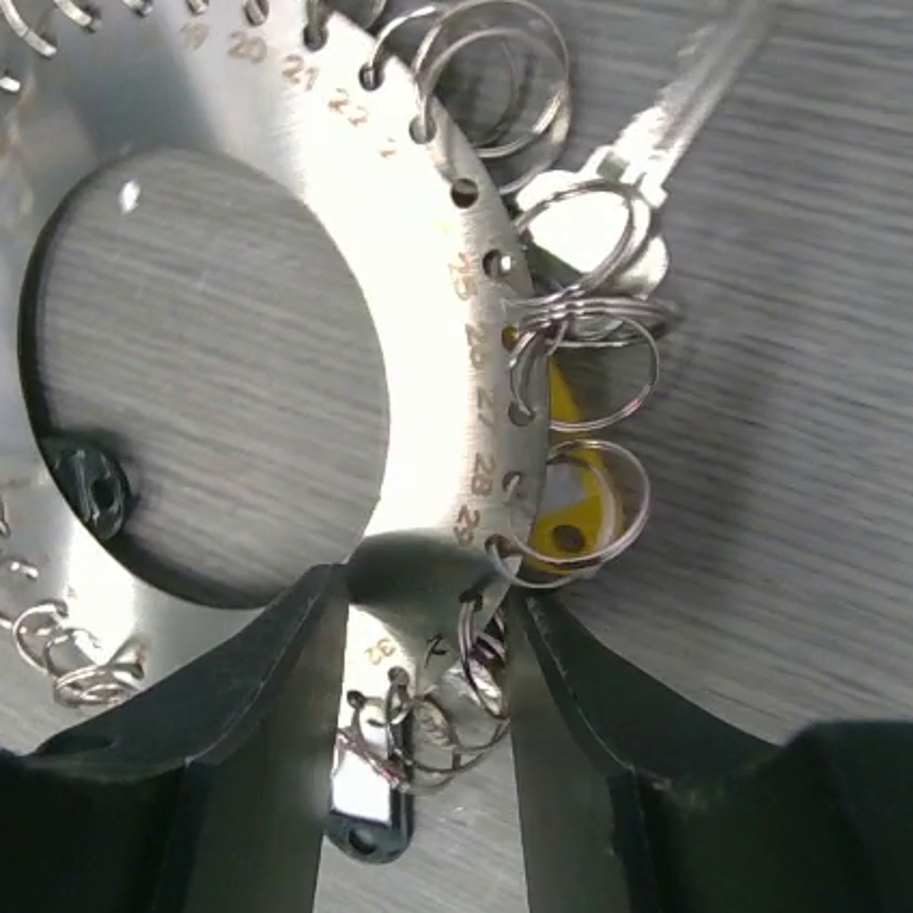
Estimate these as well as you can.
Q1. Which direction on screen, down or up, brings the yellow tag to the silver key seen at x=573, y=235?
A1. up

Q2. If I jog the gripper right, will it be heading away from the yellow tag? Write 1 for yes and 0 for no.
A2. 0

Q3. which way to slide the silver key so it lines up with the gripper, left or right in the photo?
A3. left

